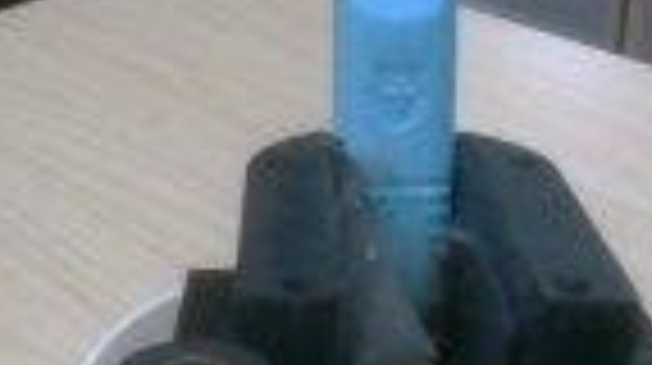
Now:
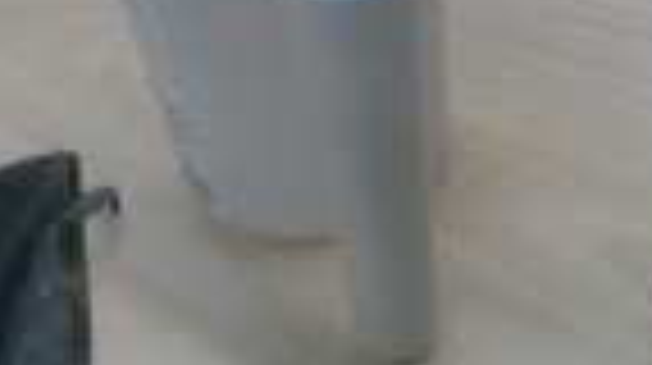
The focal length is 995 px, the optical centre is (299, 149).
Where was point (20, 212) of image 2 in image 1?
on the gripper
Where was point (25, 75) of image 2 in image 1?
out of view
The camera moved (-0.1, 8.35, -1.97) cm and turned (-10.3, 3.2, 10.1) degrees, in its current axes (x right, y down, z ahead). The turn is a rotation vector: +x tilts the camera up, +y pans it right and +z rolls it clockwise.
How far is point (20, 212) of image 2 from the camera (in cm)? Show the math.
Same point in image 1: it moves with the camera, so can't triangulate
Depth by eye ≈ 8.5 cm
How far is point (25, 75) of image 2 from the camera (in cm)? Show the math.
Same point in image 1: out of view, so can't triangulate
Depth by eye ≈ 31.4 cm
